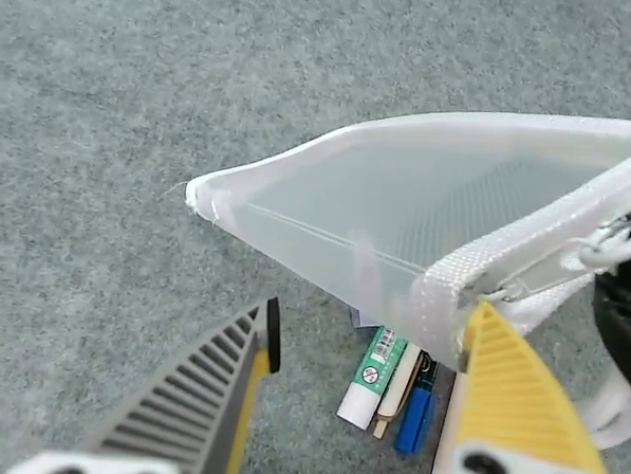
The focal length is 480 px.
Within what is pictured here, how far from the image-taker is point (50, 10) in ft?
0.944

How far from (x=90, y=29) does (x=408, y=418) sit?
0.310 meters

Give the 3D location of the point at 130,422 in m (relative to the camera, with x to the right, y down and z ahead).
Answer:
(-0.032, 0.032, 0.082)

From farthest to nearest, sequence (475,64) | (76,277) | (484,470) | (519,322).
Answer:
1. (475,64)
2. (76,277)
3. (519,322)
4. (484,470)

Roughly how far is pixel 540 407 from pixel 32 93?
0.998 ft

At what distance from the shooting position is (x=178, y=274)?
11.22 inches

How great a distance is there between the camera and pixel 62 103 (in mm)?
282

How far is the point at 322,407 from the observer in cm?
29.7

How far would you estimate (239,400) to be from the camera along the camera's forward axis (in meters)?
0.098

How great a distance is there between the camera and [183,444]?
79 millimetres

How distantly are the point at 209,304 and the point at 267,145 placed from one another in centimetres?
10.8

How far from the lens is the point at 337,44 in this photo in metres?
0.336

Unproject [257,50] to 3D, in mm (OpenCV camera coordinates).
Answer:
(-39, -124, 320)

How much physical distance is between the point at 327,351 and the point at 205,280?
8.8cm

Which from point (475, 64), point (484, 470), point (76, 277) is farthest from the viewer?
point (475, 64)

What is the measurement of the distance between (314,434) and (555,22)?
36.1cm

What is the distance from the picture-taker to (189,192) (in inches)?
11.40

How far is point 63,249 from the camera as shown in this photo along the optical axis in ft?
0.888

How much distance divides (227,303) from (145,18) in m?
0.187

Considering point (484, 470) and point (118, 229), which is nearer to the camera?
point (484, 470)

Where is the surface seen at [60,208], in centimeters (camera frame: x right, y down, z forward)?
(-14.7, -1.6, 27.4)

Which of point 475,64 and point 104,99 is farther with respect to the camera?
point 475,64
